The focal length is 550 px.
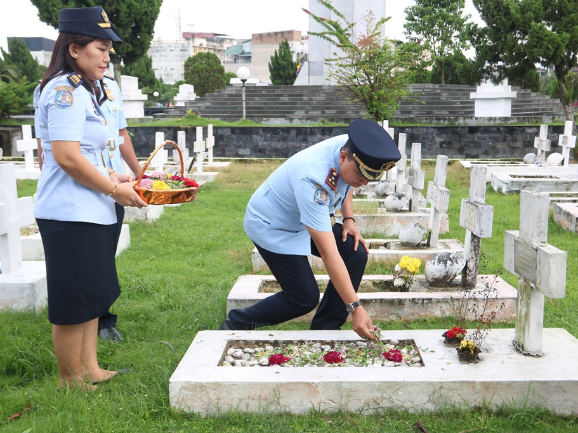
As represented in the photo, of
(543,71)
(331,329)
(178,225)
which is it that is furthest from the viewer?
(543,71)

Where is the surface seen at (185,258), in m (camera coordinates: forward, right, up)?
(5.32, -1.00, -0.41)

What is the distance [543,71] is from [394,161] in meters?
87.2

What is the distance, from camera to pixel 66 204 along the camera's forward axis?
96.4 inches

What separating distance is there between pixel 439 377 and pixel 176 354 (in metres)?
1.43

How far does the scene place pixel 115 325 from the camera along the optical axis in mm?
3478

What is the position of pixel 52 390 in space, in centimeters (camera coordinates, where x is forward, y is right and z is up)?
(253, -109, -80)

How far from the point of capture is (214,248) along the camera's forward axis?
5.73m

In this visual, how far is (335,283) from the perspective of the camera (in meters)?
2.54

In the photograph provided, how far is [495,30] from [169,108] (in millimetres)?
25527

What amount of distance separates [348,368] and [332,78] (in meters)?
19.0

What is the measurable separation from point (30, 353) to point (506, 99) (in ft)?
58.7

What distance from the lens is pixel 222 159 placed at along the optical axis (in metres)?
15.0

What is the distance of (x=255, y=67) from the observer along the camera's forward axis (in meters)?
70.9

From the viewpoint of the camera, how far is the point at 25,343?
310 cm

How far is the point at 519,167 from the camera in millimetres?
10573

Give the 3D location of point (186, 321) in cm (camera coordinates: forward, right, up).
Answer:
(365, -68, -70)

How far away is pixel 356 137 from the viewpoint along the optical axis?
250cm

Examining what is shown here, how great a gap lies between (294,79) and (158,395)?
3072 cm

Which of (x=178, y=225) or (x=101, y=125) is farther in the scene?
(x=178, y=225)

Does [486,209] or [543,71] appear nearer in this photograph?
[486,209]

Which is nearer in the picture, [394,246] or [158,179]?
[158,179]

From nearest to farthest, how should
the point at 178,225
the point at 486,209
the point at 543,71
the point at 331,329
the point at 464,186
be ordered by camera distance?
the point at 331,329, the point at 486,209, the point at 178,225, the point at 464,186, the point at 543,71
